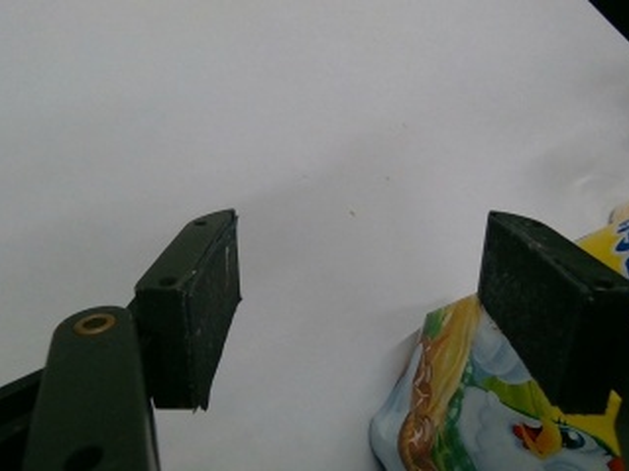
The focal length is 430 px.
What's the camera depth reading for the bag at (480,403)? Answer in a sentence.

It's 5.4 in away.

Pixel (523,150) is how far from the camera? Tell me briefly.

12.9 in, roughly.

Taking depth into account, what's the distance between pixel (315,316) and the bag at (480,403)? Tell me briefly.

Approximately 3.4 in.

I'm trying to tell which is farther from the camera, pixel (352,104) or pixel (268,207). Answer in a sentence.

Pixel (352,104), it's more distant.

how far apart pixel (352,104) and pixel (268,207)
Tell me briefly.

Close to 4.2 in.

